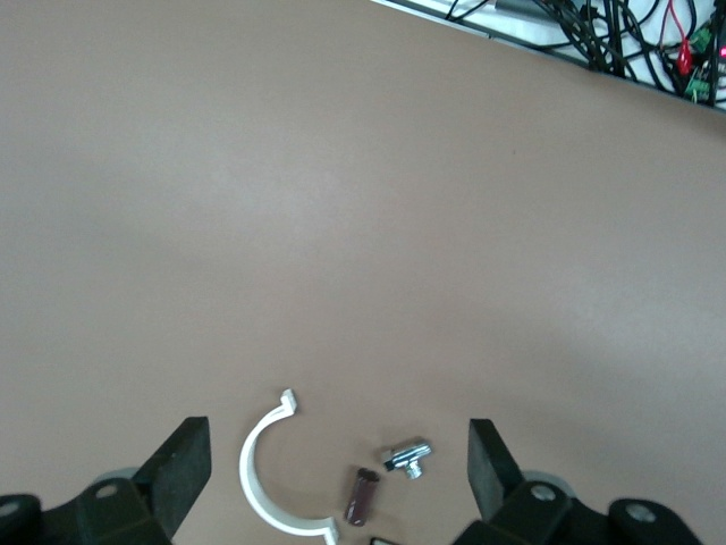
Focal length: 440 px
The point at x=540, y=327 sits 0.529 metres from the camera.
The distance from the camera to the point at x=26, y=300 is 0.589 metres.
Relative to the camera, the point at x=575, y=17 sits at a depth of 0.487 metres.
The depth of the point at x=639, y=293 is 0.517 metres.
Relative to the camera, the point at x=162, y=241 sits at a depth of 0.568 metres.
